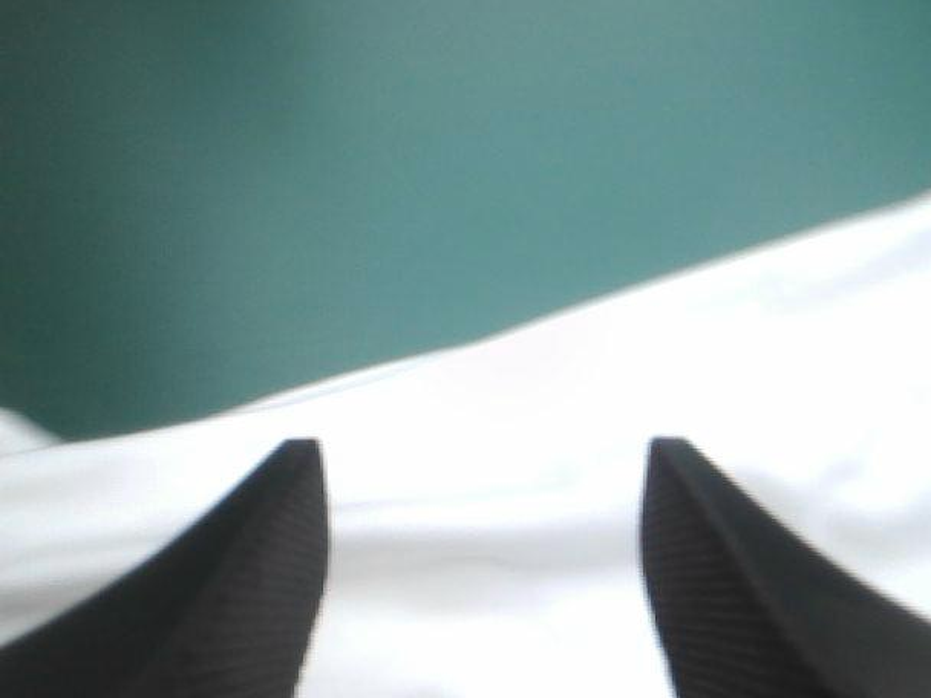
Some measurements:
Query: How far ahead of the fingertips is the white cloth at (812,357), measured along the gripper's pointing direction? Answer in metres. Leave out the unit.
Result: 0.163
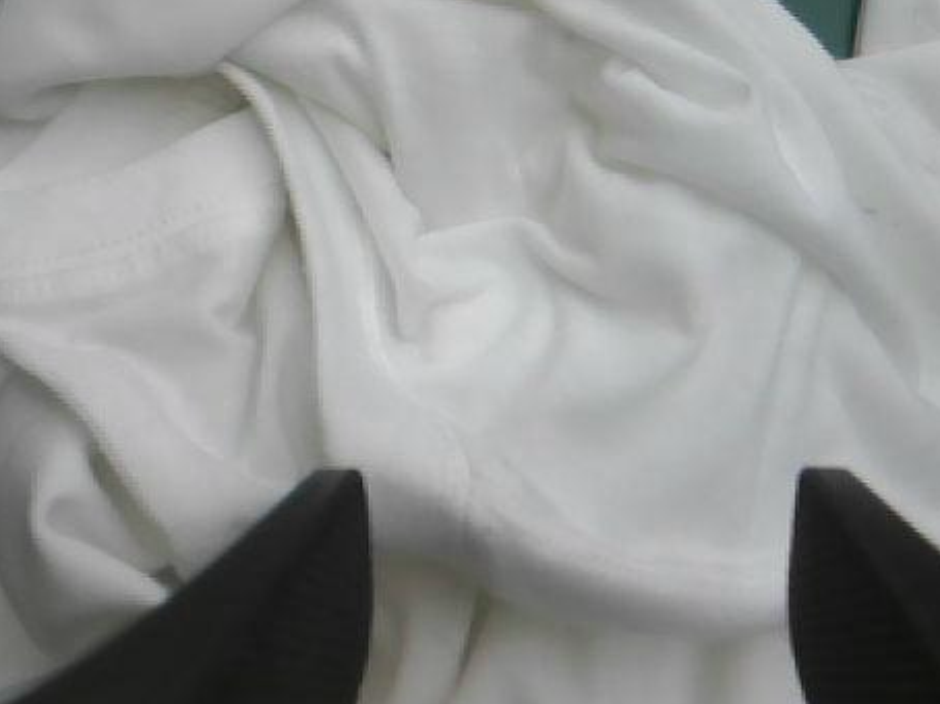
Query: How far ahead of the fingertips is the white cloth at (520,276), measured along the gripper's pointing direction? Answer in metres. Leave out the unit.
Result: 0.124
